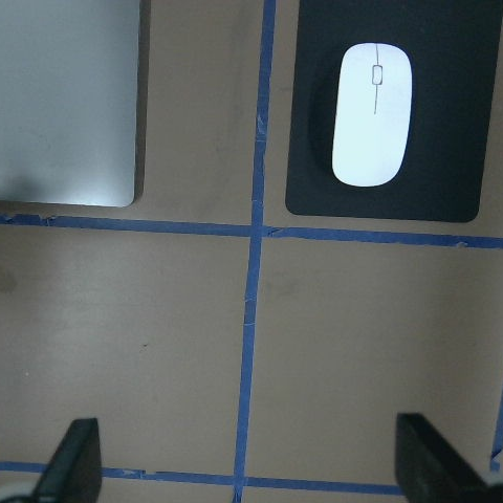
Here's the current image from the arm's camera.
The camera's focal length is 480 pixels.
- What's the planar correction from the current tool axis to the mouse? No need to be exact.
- Right by 5 inches, then up by 6 inches
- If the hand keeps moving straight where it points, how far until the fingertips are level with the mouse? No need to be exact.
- 9 inches
